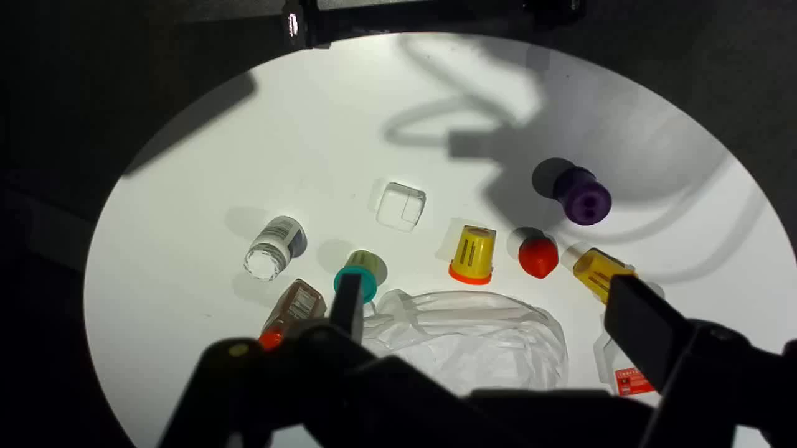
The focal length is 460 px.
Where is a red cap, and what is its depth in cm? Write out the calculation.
Location: (538, 256)
Endpoints: (518, 258), (558, 258)
Size in pixels = 558 - 518 = 40 px
Physical size: about 4.3 cm
Distance from the camera = focal length * physical size / size in pixels = 460 * 4.3 / 40 = 49.5 cm
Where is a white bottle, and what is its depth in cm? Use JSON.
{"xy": [278, 246], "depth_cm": 49.3}
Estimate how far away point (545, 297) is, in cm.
57.3
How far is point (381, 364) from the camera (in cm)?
9.6
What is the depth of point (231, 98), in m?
0.51
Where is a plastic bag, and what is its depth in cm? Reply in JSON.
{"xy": [482, 341], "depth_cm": 60.5}
